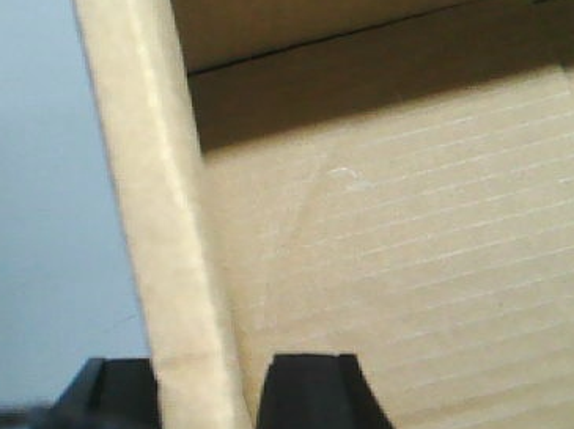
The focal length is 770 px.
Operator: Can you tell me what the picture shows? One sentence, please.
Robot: Two black gripper fingers are positioned on either side of the wall of a brown cardboard box, whose visible interior is partly in shadow.
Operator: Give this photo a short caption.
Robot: Close-up of an empty-looking cardboard box with dark gripper fingers at its edge.
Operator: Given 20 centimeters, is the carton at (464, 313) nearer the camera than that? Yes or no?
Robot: No
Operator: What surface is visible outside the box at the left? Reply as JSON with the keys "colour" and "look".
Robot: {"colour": "blue-grey", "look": "smooth and plain"}
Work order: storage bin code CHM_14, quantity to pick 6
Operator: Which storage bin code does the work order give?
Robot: CHM_14
